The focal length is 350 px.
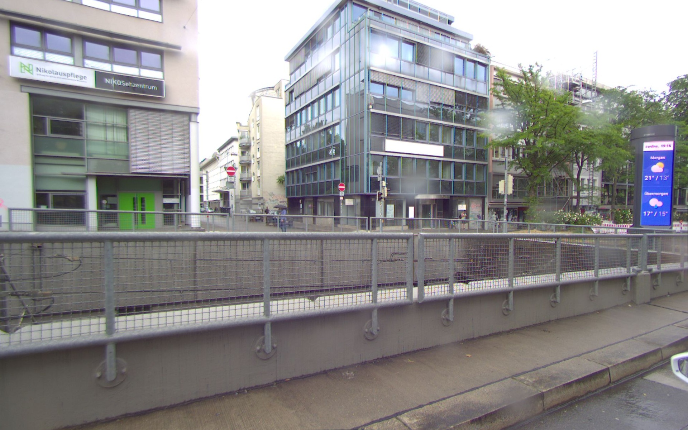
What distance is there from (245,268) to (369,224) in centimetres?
485

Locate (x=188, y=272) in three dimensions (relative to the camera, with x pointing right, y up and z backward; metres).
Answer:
(-4.40, -1.46, -9.83)

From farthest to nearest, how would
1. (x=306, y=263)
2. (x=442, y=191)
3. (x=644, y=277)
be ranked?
(x=442, y=191), (x=306, y=263), (x=644, y=277)

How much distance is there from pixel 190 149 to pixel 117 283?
1326 cm

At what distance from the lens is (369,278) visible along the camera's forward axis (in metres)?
13.0

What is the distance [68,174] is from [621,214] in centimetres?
5127

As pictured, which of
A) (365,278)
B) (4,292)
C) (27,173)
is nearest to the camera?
(4,292)

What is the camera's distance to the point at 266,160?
53142 mm

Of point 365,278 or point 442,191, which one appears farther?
point 442,191

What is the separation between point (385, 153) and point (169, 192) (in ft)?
52.0

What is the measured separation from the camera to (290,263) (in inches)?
447

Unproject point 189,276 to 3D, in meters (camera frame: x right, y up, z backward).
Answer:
(-4.40, -1.56, -9.84)

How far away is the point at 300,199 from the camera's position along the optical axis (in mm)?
39421

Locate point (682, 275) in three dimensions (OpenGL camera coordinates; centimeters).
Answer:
(671, -111, -704)

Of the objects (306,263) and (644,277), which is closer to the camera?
(644,277)

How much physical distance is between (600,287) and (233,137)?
7281cm

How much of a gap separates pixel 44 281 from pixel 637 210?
66.5 ft

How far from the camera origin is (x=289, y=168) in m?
40.9

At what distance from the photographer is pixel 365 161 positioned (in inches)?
1081

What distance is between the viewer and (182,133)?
20.6 m

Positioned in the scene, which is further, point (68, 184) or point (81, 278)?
point (68, 184)

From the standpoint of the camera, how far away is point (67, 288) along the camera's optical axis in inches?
332

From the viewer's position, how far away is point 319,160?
3376cm
